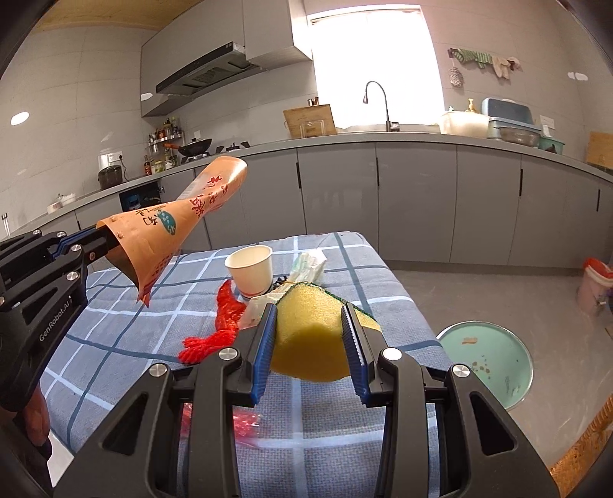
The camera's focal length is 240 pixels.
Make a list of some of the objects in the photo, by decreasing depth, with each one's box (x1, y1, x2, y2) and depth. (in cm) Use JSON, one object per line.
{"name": "black wok", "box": [164, 138, 212, 157], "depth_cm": 166.3}
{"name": "wooden cutting board", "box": [283, 104, 337, 139], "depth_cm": 149.1}
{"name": "metal faucet", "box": [363, 80, 400, 132], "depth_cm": 134.6}
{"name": "black range hood", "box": [156, 42, 264, 98], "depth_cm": 133.2}
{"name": "crumpled white plastic wrapper", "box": [238, 249, 326, 329], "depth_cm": 33.4}
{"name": "white paper cup", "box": [225, 245, 273, 298], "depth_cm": 32.0}
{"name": "red plastic bag", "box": [178, 279, 246, 364], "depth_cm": 29.2}
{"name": "red plastic bag", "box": [180, 403, 260, 447], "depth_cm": 16.9}

